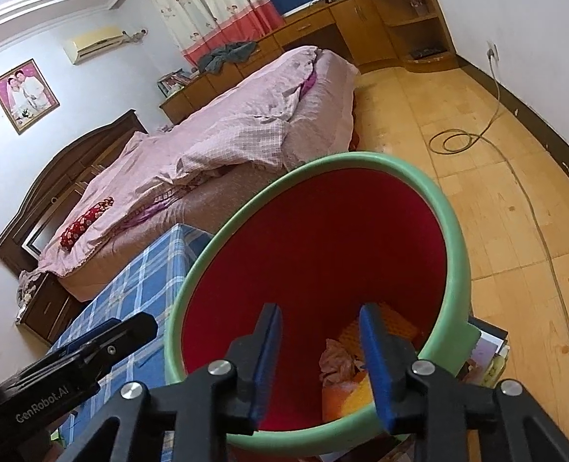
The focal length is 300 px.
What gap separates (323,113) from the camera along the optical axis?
1100mm

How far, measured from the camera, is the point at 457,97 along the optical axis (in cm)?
143.8

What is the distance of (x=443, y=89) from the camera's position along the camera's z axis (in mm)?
1584

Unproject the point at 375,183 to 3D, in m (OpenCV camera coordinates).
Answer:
(0.077, -0.041, 0.248)

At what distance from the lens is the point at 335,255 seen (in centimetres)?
33.7

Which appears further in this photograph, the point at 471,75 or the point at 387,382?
the point at 471,75

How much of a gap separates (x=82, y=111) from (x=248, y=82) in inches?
73.28

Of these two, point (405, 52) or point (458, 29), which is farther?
point (405, 52)

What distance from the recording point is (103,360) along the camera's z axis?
0.431 ft

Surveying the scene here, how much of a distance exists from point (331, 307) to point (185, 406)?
336 millimetres

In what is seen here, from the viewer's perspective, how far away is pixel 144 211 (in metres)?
1.070

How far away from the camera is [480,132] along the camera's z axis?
1.107 m

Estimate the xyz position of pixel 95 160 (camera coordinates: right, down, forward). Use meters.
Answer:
(-1.820, -0.669, 2.412)

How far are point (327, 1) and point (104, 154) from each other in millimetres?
2649

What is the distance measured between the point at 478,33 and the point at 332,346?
1642mm

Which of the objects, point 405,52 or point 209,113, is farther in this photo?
point 405,52

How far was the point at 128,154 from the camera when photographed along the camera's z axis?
2.495 m

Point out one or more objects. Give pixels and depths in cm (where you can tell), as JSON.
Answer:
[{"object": "cable", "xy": [459, 138]}, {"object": "bin", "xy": [455, 246], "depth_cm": 15.3}, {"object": "crumpled pinkish wrapper", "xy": [337, 357], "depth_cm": 37.4}]
